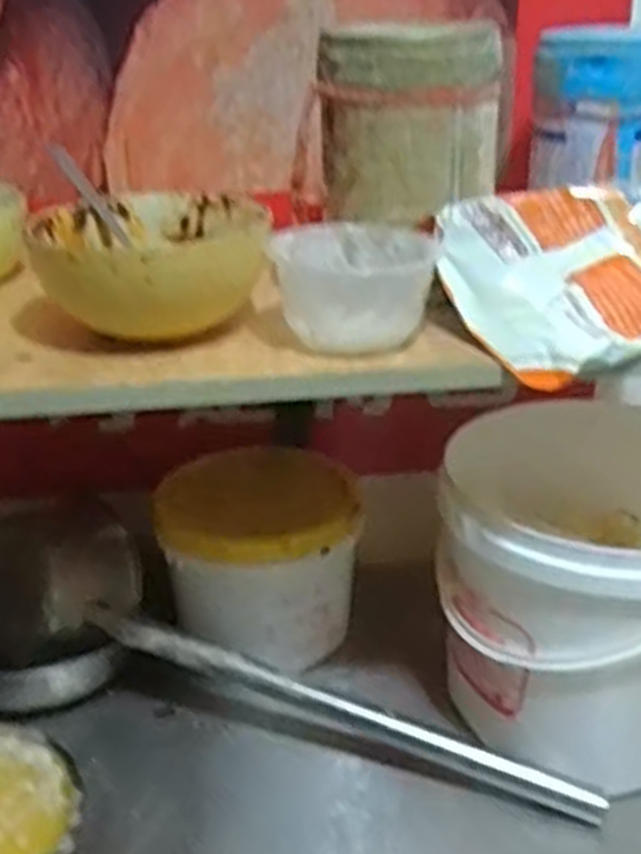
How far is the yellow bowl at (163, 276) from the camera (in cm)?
68.6
